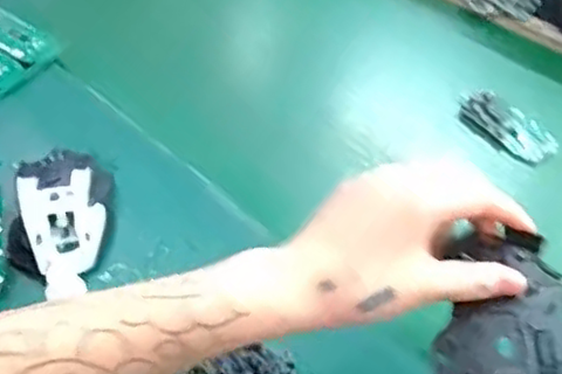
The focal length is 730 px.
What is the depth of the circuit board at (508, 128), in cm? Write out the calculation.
Endpoints: (463, 98), (549, 157)
Actual size ≈ 9.5 cm
Apparent size = √((549 - 463)² + (157 - 98)²) = 104 px
Depth = focal length × actual size / apparent size = 730 × 9.5 / 104 = 66.7 cm
